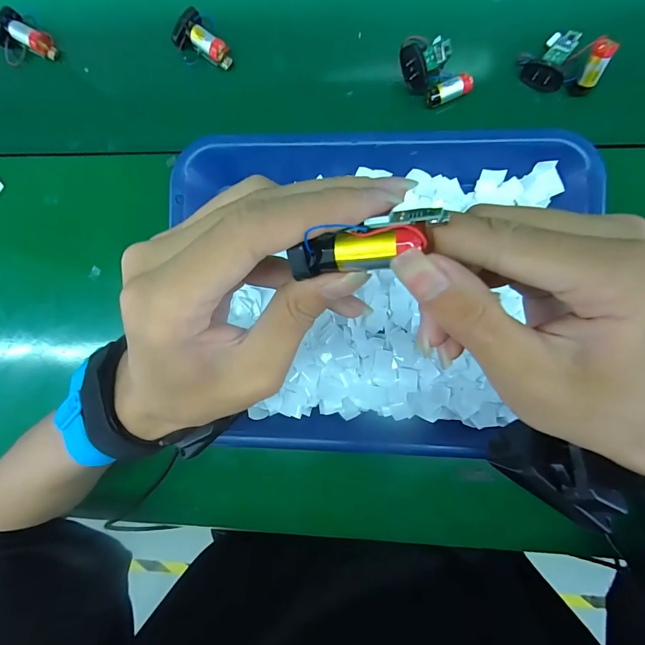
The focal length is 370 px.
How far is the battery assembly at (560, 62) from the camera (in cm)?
29.4
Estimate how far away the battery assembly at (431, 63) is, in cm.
30.1
